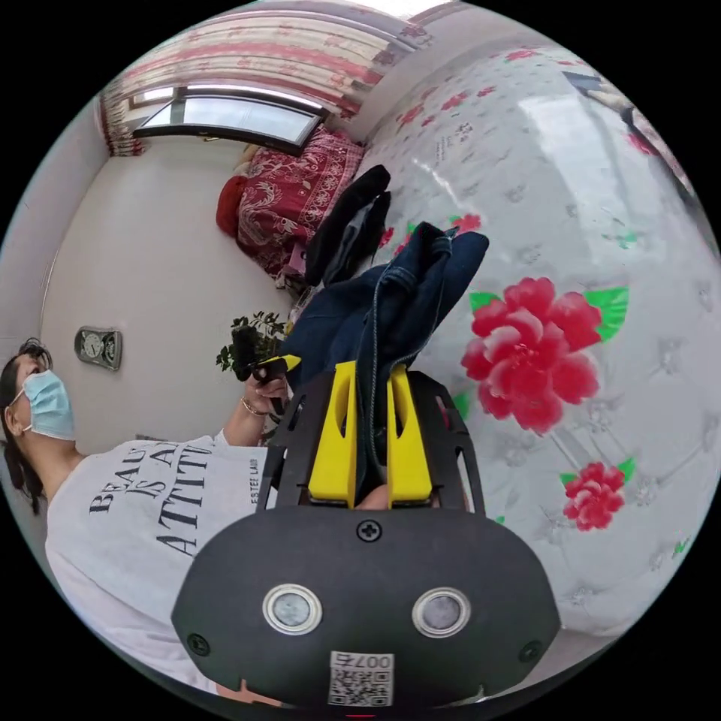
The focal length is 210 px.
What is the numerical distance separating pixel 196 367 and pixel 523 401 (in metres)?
1.75

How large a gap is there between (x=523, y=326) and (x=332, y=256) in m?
0.69

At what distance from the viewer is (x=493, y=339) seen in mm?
274

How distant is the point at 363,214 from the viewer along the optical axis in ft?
1.92

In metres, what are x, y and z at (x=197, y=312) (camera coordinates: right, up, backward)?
(-1.189, 0.397, -1.220)

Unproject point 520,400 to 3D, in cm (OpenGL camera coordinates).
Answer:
(20.4, -4.2, -22.5)

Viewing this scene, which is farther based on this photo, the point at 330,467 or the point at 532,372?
the point at 532,372

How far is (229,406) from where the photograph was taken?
1399 mm

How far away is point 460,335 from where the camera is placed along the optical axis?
0.33 meters

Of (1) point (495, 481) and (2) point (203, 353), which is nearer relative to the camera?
(1) point (495, 481)

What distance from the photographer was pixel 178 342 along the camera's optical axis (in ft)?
3.83

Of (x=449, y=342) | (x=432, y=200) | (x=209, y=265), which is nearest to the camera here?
(x=449, y=342)

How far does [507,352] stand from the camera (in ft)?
0.83

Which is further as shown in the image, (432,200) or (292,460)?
(432,200)

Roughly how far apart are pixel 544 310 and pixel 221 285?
5.766 ft

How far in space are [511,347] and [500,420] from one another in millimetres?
101

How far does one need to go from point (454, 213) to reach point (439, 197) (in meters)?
0.10

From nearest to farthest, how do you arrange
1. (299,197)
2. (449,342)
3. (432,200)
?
(449,342), (432,200), (299,197)

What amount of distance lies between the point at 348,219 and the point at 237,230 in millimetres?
1192

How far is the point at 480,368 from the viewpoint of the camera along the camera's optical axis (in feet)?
0.94

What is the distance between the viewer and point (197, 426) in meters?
1.27

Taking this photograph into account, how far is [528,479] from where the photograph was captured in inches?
7.45

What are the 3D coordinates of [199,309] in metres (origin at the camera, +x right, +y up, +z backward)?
(-1.180, 0.424, -1.222)
